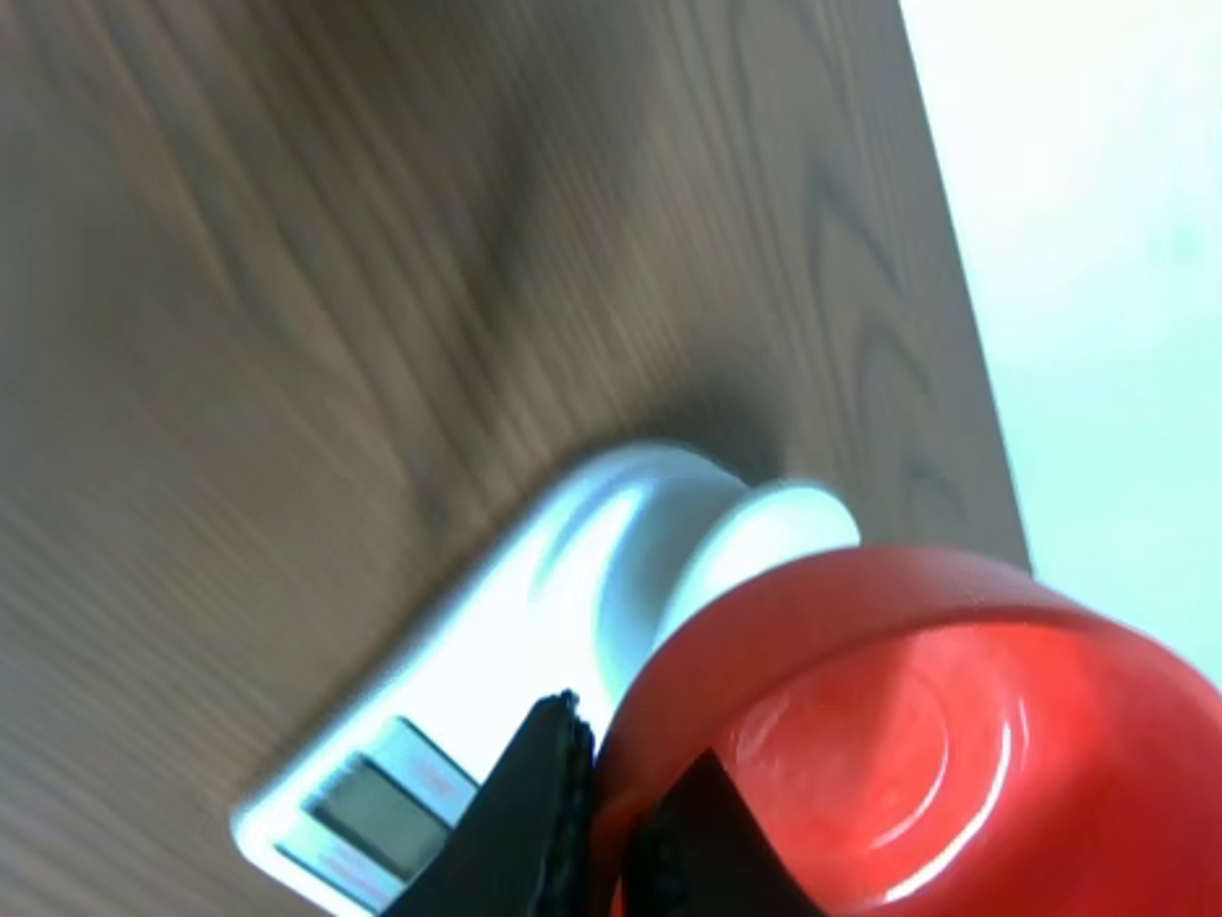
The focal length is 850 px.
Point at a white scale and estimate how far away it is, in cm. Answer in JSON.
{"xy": [648, 534], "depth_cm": 29.9}
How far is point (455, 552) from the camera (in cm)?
30.7
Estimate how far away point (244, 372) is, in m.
0.246
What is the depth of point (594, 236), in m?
0.323
